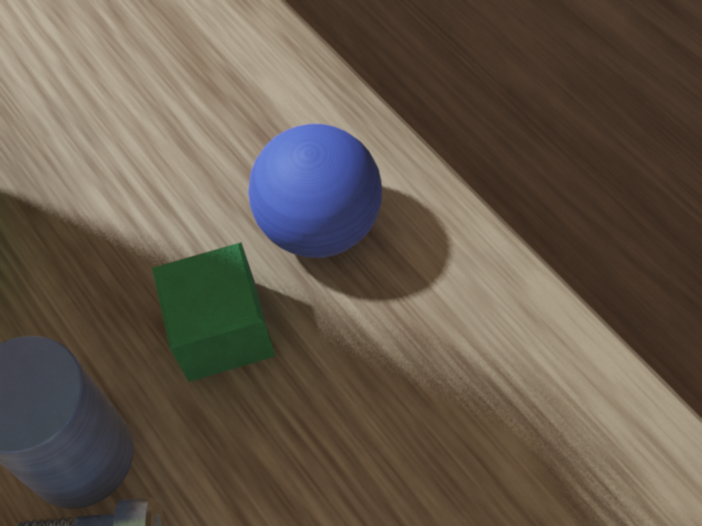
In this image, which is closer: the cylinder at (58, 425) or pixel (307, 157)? the cylinder at (58, 425)
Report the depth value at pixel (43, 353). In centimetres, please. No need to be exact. 26 centimeters
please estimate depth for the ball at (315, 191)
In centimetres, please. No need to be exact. 29 centimeters
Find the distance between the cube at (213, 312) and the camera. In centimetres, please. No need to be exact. 29 centimeters
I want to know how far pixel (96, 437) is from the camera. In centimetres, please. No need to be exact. 27 centimeters
